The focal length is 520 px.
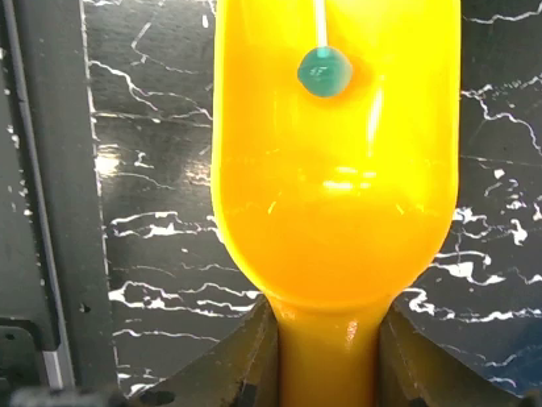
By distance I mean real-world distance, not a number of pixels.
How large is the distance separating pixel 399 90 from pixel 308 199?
0.034m

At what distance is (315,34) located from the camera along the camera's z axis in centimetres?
12.8

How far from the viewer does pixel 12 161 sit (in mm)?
332

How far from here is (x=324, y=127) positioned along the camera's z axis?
0.126m

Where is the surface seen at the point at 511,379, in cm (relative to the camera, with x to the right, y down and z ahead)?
(21.2, 15.6, 42.7)

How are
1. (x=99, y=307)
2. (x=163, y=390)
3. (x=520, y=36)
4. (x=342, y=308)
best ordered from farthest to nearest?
(x=99, y=307)
(x=520, y=36)
(x=342, y=308)
(x=163, y=390)

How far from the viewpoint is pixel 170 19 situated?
28.9 cm

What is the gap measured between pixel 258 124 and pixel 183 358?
0.329 metres

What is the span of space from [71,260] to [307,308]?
300 mm

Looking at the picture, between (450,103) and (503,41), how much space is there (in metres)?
0.204

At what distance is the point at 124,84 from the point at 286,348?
233mm

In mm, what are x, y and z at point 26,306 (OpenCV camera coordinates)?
(-174, 74, 387)

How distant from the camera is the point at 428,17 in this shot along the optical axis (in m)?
0.120

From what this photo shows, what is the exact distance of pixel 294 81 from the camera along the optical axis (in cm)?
12.7

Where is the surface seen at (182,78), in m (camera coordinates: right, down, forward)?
(-0.050, -0.071, 0.304)

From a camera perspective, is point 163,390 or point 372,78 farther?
point 372,78

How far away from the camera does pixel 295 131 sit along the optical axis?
12.6 cm

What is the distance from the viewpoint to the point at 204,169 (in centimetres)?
33.2

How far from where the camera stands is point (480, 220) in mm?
346

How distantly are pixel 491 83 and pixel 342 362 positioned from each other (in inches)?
9.66

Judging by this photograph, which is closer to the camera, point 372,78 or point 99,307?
point 372,78

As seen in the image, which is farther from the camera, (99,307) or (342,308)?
(99,307)

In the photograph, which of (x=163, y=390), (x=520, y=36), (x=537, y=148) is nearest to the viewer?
(x=163, y=390)
